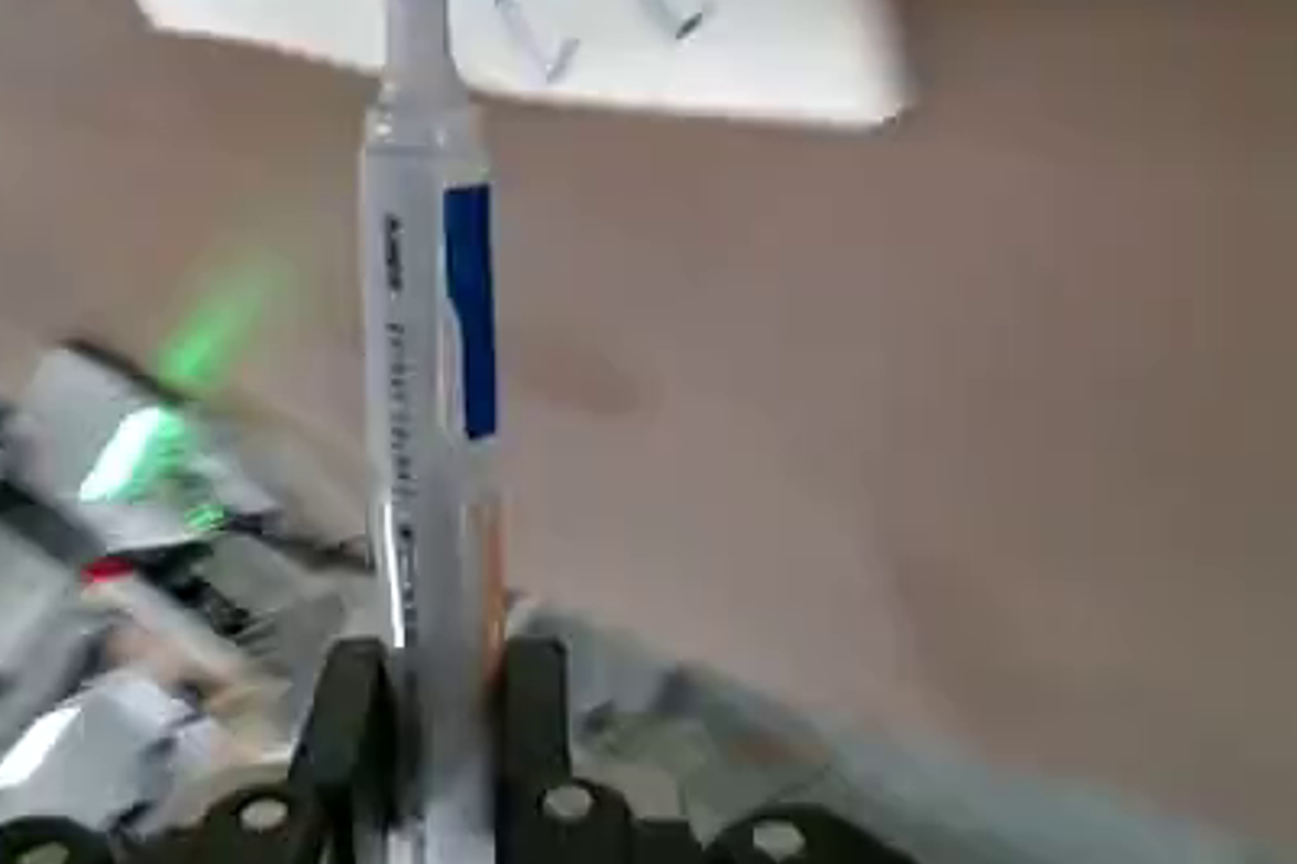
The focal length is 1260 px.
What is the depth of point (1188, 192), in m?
0.293
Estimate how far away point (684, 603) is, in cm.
73.4
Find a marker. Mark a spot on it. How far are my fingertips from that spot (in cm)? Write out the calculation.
Where the fingertips would meet: at (456, 690), depth ≈ 15.6 cm
Marker: at (431, 376), depth ≈ 13.0 cm
Forward = object depth - fingertip depth = 13.0 - 15.6 = -2.6 cm
Right of the fingertips ≈ -0.1 cm
Down from the fingertips ≈ -4.2 cm
Distance = √(forward² + right² + down²) = √((-2.6)² + (-0.1)² + (-4.2)²) = 4.9 cm
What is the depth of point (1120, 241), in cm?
31.7
